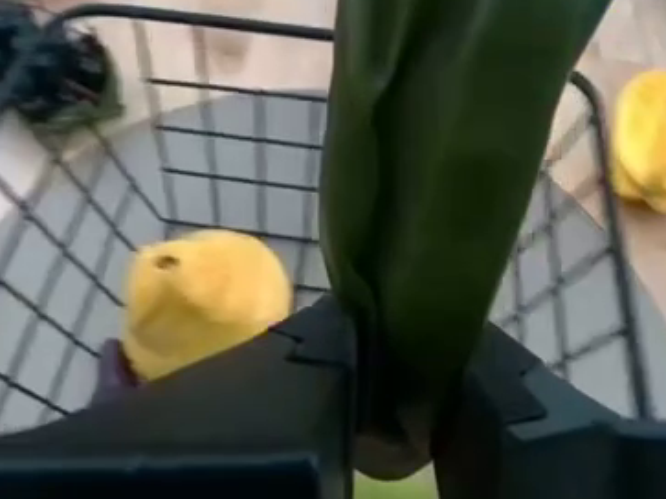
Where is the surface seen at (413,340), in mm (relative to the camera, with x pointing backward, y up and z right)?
(-80, -12, 11)

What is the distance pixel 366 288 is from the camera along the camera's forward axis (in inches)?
3.30

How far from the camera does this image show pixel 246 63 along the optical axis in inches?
15.42

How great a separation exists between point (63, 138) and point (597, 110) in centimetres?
29.5

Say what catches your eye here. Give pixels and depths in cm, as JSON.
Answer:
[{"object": "lemon", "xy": [204, 299], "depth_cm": 22.6}, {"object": "green cucumber", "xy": [476, 114], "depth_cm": 6.3}]

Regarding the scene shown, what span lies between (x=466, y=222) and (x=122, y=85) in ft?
1.17

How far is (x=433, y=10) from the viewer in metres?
0.06

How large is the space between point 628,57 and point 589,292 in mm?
202

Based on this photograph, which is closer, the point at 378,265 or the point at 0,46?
the point at 378,265

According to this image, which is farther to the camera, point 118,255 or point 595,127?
point 118,255

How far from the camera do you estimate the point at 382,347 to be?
0.274 ft

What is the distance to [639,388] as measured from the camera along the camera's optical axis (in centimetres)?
16.6

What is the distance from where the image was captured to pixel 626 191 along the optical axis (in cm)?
33.4

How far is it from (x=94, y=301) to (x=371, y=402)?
0.802 feet

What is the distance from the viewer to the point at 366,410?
0.293ft

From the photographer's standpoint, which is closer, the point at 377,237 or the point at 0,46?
the point at 377,237

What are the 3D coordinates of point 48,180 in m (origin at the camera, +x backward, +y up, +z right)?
(-0.334, 0.040, -0.164)

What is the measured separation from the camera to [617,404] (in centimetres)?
28.6
